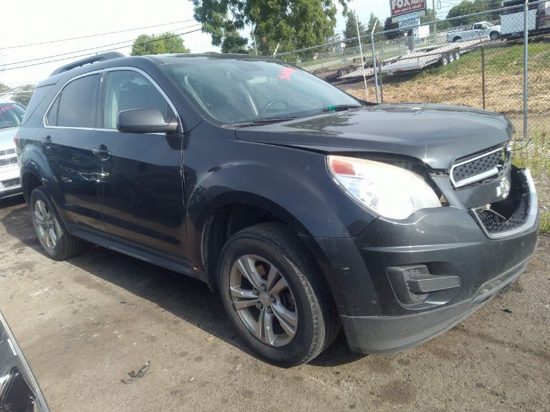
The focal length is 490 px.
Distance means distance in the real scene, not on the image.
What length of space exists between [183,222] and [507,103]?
12.9 m

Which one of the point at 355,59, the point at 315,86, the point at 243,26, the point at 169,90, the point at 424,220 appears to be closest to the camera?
the point at 424,220

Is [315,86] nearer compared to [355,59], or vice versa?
[315,86]

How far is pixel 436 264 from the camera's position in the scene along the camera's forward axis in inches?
89.5

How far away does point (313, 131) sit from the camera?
2.66m

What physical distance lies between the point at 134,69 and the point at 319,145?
1829 millimetres

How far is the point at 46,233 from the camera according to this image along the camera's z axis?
518 cm

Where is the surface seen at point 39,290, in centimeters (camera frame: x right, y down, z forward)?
(-209, 75, 442)

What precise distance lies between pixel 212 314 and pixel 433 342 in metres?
1.54

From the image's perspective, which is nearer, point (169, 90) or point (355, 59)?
point (169, 90)

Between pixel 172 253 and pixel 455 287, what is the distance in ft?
6.17

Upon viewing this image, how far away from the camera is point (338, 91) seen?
4160mm

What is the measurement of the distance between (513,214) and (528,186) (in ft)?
1.00

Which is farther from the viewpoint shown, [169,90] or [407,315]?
[169,90]

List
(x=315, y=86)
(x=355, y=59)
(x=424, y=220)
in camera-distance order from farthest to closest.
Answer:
(x=355, y=59), (x=315, y=86), (x=424, y=220)

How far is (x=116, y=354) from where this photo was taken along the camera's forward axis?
318cm

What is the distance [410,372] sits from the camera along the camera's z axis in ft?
8.75

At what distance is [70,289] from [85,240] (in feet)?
1.89

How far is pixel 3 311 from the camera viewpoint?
4091 mm

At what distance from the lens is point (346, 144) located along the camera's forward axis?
242 cm

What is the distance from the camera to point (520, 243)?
253cm

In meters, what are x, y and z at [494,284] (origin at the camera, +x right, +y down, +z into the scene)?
(1.10, 0.40, 2.47)

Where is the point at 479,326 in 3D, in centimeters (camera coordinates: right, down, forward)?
(125, 74, 299)
